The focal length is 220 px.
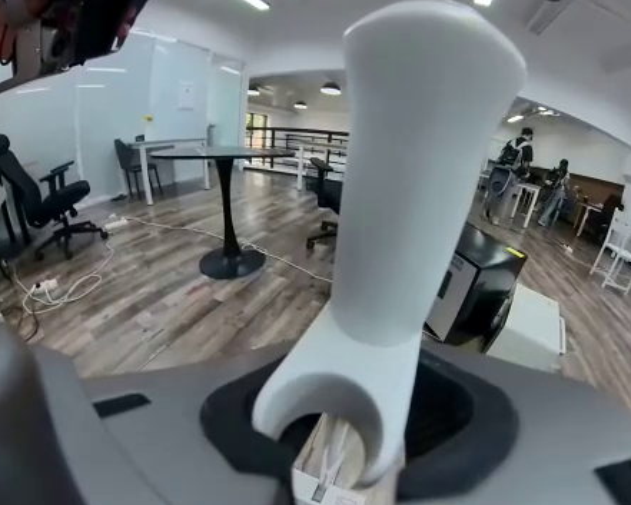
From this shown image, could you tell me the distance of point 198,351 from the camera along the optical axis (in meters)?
0.828

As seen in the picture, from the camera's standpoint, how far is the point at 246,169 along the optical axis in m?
4.539

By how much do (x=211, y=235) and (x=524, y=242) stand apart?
11.307ft

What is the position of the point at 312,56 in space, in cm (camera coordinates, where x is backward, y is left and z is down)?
(-299.4, 22.7, -340.7)

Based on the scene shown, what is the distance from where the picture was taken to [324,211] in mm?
2407

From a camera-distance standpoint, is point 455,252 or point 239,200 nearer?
point 455,252

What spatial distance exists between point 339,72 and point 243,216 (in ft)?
10.120

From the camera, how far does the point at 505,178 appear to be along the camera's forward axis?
83.00 inches

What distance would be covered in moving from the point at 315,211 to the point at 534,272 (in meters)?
2.320

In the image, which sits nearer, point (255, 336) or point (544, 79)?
point (255, 336)

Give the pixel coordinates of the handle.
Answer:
(415, 190)

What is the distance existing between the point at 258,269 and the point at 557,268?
2803 millimetres

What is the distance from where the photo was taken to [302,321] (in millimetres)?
1013

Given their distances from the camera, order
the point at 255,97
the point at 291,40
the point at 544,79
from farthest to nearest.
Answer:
the point at 255,97 → the point at 291,40 → the point at 544,79

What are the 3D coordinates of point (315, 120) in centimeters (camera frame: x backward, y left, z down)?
(-468.6, 11.0, -312.7)

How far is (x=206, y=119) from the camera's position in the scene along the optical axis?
3.455 m

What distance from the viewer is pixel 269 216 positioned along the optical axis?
85.76 inches

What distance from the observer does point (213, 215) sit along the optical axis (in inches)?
84.60
